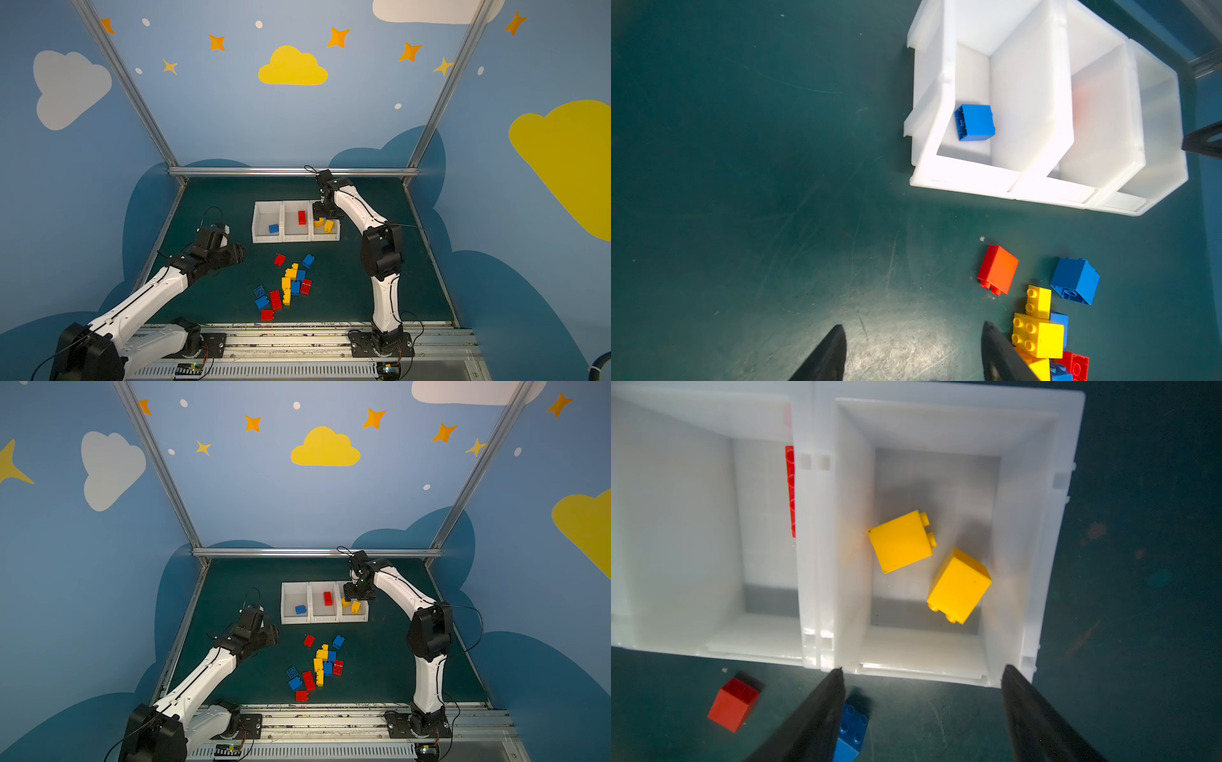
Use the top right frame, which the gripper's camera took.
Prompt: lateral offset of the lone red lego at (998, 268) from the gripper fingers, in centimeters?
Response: right 9.0

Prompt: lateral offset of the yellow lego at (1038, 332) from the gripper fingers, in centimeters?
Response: right 12.7

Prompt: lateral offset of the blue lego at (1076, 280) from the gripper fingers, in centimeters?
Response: right 19.1

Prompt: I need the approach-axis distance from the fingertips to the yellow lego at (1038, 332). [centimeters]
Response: 7.5

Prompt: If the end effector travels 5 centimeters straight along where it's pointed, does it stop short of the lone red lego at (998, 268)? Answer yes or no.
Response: Yes.

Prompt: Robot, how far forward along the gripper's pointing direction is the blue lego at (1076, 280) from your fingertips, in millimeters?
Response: 121

